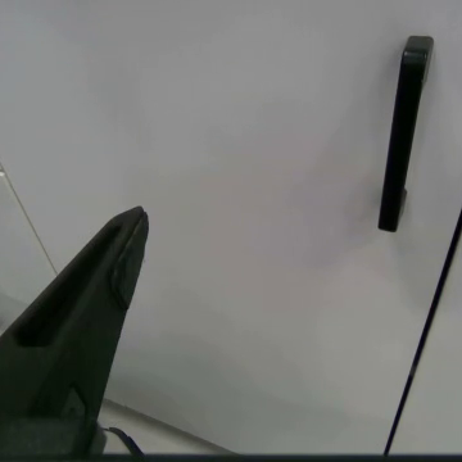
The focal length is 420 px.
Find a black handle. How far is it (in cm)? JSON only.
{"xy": [417, 50], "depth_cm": 17.8}
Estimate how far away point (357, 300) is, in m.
0.32
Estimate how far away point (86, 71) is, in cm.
27.9
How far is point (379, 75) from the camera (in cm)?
20.8
